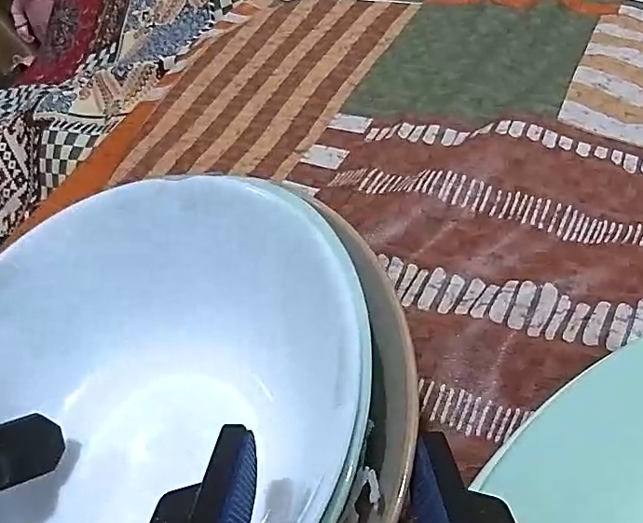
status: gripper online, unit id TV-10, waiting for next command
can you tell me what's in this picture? a gripper is over a white bowl nested with other bowls on a brown, green and orange patterned cloth, with part of a pale green item at the right.
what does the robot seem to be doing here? picking up or stacking bowls
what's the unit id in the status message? the unit id is TV-10.
Taking depth into account, what's the distance between the darker brown-rimmed bowl located at 389,434 and the spot at 577,46 (mm)? Roughly is fine. 213
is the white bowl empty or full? empty
